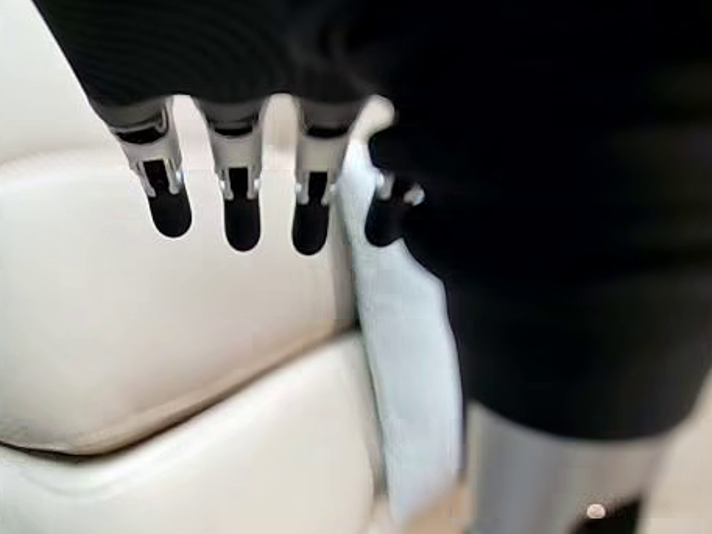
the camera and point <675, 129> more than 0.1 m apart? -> no
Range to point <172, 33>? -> 0.073 m
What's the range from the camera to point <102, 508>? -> 0.355 m
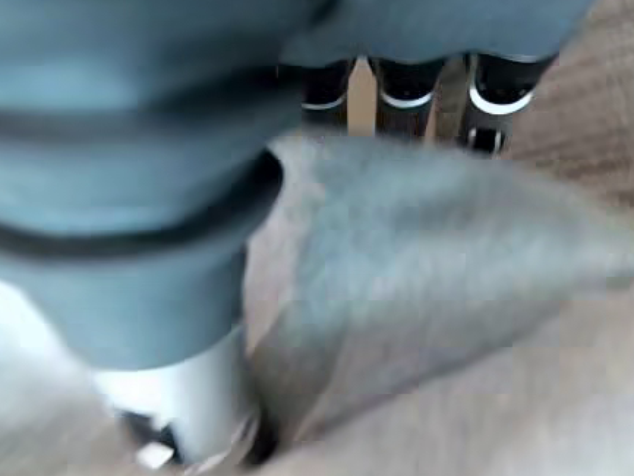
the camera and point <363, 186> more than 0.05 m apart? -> yes
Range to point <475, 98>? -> 0.111 m
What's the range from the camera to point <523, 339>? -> 0.089 m
